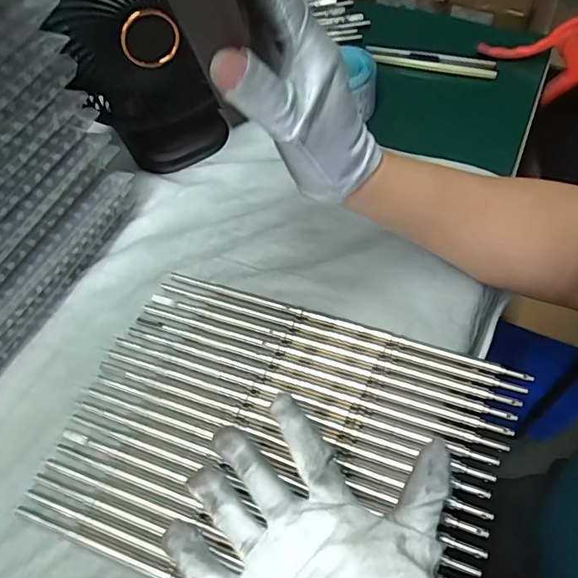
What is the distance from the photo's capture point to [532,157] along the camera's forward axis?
2.310 ft

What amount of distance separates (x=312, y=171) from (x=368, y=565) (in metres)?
0.197

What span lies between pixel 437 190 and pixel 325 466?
0.176 metres

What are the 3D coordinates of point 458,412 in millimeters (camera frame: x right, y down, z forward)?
(106, 77, 305)

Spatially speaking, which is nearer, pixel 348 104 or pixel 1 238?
pixel 348 104

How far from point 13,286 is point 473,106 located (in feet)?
1.366

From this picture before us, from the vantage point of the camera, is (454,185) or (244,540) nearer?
(244,540)

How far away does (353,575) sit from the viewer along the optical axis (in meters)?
0.220

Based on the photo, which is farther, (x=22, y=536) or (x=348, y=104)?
(x=22, y=536)

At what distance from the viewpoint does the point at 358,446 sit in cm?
30.2

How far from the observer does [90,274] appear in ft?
1.309

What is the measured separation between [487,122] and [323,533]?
40.5 centimetres

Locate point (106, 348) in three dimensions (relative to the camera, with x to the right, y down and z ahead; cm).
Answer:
(-12.6, 4.2, 36.2)

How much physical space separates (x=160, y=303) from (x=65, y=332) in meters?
0.070

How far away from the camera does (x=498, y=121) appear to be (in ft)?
1.557

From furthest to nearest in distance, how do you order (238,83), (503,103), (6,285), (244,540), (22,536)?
(503,103) → (6,285) → (22,536) → (244,540) → (238,83)

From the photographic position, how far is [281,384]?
1.079ft

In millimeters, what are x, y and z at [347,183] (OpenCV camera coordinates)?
(34, -59, 288)

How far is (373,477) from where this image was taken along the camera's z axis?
290 millimetres

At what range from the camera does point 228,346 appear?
35.2 centimetres

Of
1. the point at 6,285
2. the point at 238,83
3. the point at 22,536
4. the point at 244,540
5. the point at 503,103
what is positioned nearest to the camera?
the point at 238,83

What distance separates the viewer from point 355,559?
0.734 ft

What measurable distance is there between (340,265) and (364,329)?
0.056 meters
